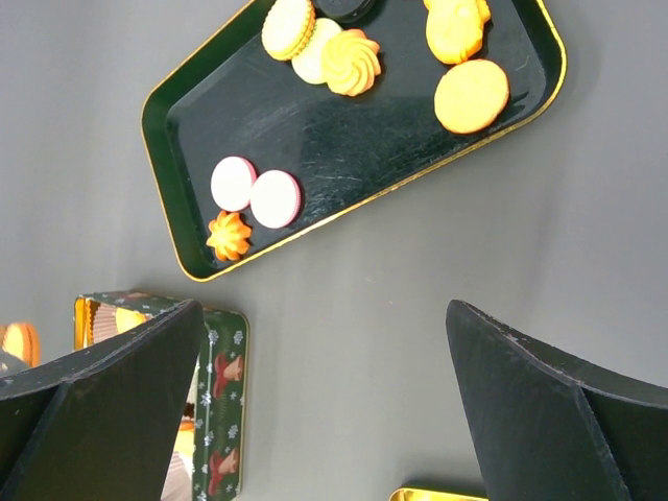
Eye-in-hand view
Nudging the round orange cookie at column 474, row 91 sideways with fingers on its right side in the camera's view: away from the gripper or toward the gripper? -> Toward the gripper
Suppose the round orange cookie at column 474, row 91 is dragged straight away from the orange patterned cookie at column 351, row 65. Which way does it move in the camera's view, left or right? -> Right
